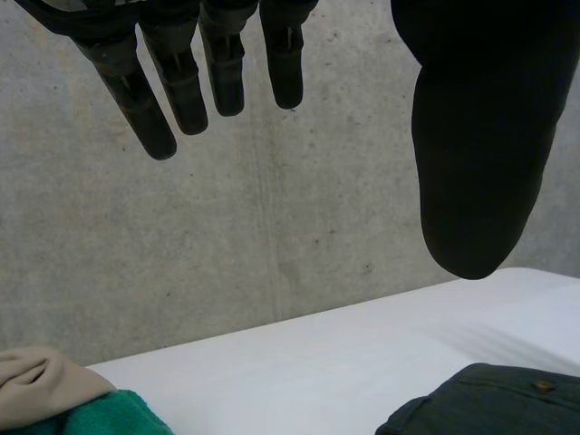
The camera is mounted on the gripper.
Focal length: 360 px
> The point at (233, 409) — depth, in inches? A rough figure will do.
18 inches
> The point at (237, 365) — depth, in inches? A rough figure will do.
22 inches
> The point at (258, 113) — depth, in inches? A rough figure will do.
27 inches
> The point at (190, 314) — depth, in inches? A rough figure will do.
27 inches
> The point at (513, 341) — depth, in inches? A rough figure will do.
21 inches
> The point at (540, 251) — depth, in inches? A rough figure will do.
38 inches
